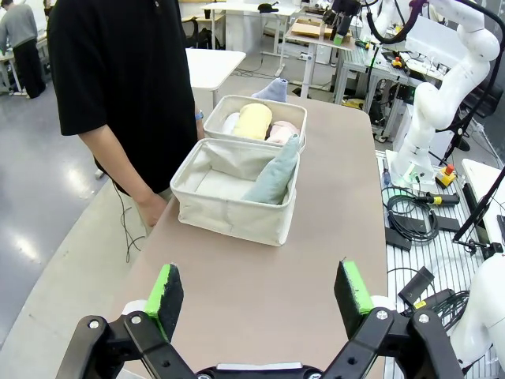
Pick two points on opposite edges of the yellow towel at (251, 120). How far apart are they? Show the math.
Actual size ≈ 9.4 cm
Endpoints: (239, 116), (268, 127)
Size in the image = √((268 − 239)² + (127 − 116)²) = 31 px
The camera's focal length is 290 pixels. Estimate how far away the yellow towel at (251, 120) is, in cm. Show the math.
Distance from the camera = focal length × actual size ÷ size in the image = 290 × 9.4 ÷ 31 = 87.9 cm
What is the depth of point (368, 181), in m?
0.86
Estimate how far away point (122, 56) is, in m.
0.57
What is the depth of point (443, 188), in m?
1.07
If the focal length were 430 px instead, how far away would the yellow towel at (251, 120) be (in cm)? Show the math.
Distance from the camera = focal length × actual size ÷ size in the image = 430 × 9.4 ÷ 31 = 130.4 cm
